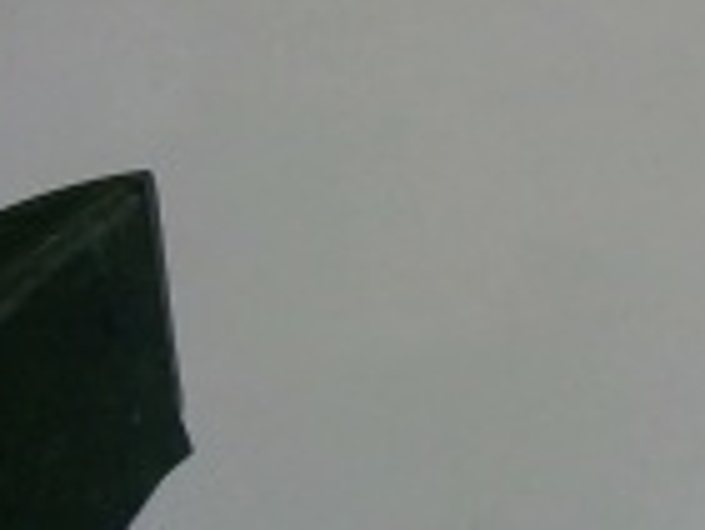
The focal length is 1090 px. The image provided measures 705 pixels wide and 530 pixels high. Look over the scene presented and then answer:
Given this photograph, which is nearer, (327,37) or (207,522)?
(207,522)

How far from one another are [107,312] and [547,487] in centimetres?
14.2

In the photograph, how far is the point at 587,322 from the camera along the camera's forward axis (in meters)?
0.24

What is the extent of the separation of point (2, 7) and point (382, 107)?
0.14 meters

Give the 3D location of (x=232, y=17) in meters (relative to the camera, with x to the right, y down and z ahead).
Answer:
(-0.036, -0.079, 0.356)

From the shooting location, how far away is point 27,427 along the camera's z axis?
0.08 metres

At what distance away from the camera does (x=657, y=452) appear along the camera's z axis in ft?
0.69

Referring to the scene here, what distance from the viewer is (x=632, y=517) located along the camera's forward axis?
0.20 metres

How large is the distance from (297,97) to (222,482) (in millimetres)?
132

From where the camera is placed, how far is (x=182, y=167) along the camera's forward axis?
0.979 ft

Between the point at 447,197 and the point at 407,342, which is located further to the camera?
the point at 447,197

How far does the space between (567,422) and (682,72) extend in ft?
0.45

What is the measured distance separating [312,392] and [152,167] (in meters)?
0.09

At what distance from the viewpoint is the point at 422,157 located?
0.955 ft

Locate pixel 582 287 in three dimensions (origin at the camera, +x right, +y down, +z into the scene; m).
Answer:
(0.053, 0.005, 0.248)

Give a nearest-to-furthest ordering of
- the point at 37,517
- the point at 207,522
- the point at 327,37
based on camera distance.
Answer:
the point at 37,517 < the point at 207,522 < the point at 327,37

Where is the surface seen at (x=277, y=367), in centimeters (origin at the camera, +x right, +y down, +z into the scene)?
(-1.4, 2.1, 24.2)

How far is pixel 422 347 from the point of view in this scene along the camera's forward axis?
0.789 feet

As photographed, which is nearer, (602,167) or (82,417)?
(82,417)

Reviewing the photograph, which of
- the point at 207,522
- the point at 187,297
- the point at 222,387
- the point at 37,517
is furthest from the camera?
the point at 187,297

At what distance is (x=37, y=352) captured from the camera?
0.08 metres

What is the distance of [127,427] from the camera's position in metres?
0.09
